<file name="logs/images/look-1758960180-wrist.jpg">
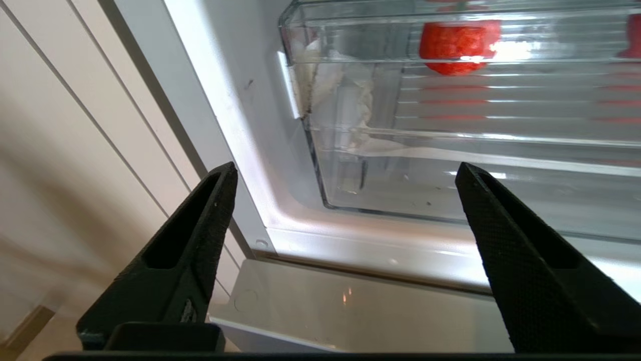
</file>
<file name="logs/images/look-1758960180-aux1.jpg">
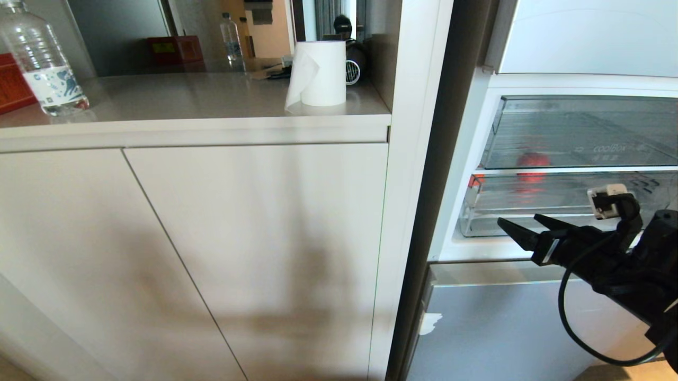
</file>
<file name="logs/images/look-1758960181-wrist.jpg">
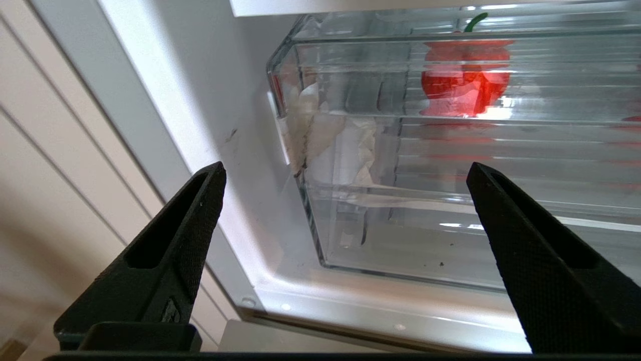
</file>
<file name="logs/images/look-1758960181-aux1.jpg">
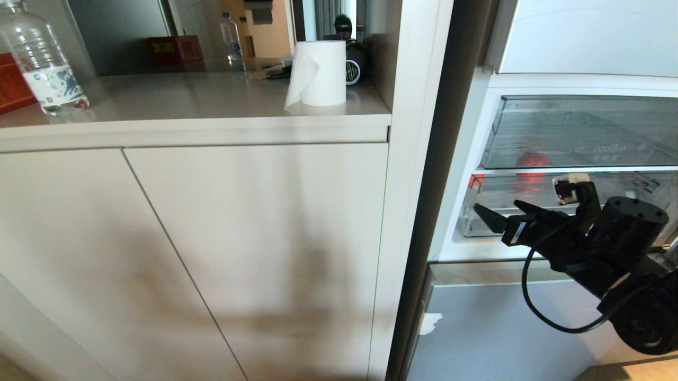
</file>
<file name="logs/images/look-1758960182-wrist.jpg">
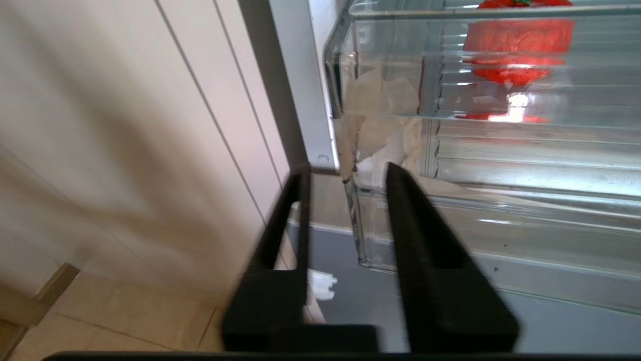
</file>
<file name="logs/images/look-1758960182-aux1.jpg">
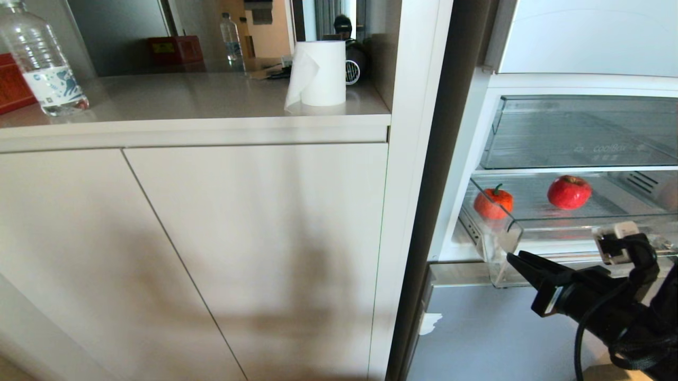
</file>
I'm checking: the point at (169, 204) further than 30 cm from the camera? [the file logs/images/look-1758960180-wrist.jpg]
yes

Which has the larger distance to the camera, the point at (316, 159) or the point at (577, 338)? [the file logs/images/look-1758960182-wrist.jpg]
That's the point at (577, 338).

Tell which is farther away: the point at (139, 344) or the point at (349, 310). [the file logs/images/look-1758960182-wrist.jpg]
I'd go with the point at (139, 344).

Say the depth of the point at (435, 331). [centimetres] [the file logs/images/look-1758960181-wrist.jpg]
Looks like 24.0 cm.

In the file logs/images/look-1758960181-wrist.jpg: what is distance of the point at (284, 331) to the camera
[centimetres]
24.9 cm.

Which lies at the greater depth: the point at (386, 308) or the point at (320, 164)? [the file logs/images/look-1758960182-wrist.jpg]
I'd go with the point at (386, 308).

